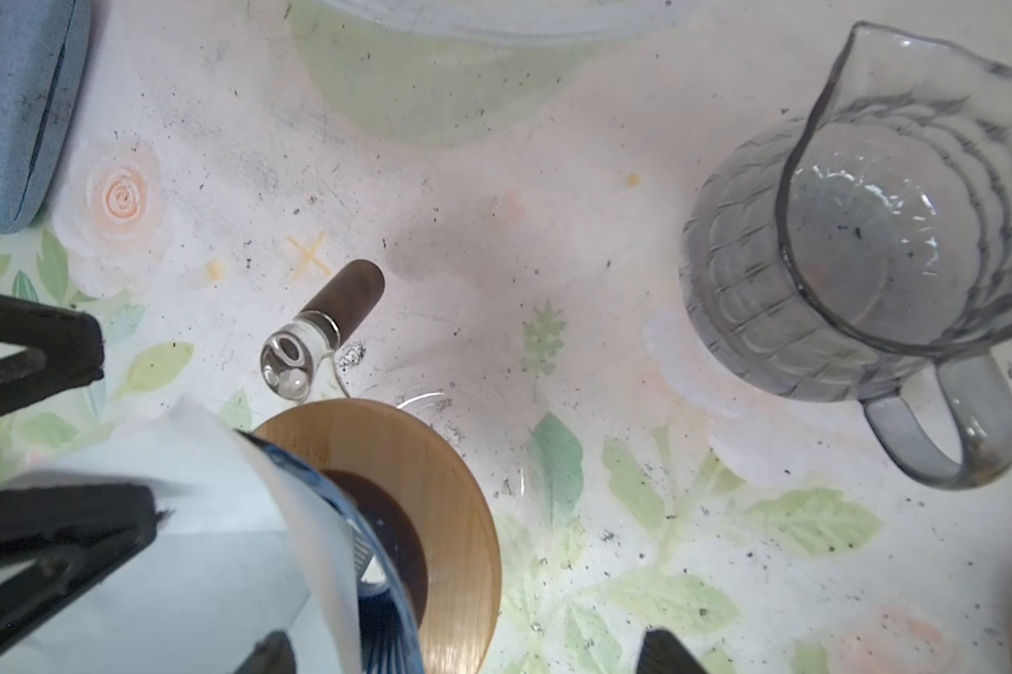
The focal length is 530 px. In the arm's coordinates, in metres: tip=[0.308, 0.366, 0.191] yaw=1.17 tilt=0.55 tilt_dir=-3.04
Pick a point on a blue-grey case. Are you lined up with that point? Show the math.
Blue-grey case: pixel (13, 97)
Where the gripper would land: (562, 466)
Gap right in the image: about -0.314 m
Gap up in the image: about 0.198 m
Image right, in the arm's axes = (cos(yaw), sin(yaw)) = (cos(1.17), sin(1.17)) = (0.390, 0.921)
Image up, in the arm's axes = (-sin(yaw), cos(yaw)) = (-0.921, 0.390)
Move = gap right * image right + gap up * image up = -0.314 * (0.390, 0.921) + 0.198 * (-0.921, 0.390) = (-0.305, -0.212) m
Goal = tip + move = (0.308, 0.366) + (-0.305, -0.212) = (0.003, 0.154) m
Distance to move = sqrt((-0.305)^2 + (-0.212)^2) = 0.371 m
Lined up (within 0.02 m)? 0.371 >= 0.02, so no
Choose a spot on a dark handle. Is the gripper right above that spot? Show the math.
Dark handle: pixel (357, 289)
Where the gripper would land: (562, 466)
Gap right in the image: about -0.081 m
Gap up in the image: about 0.079 m
Image right, in the arm's axes = (cos(yaw), sin(yaw)) = (cos(1.17), sin(1.17)) = (0.390, 0.921)
Image up, in the arm's axes = (-sin(yaw), cos(yaw)) = (-0.921, 0.390)
Move = gap right * image right + gap up * image up = -0.081 * (0.390, 0.921) + 0.079 * (-0.921, 0.390) = (-0.104, -0.044) m
Goal = tip + move = (0.308, 0.366) + (-0.104, -0.044) = (0.204, 0.322) m
Distance to move = sqrt((-0.104)^2 + (-0.044)^2) = 0.113 m
Lined up (within 0.02 m)? 0.113 >= 0.02, so no
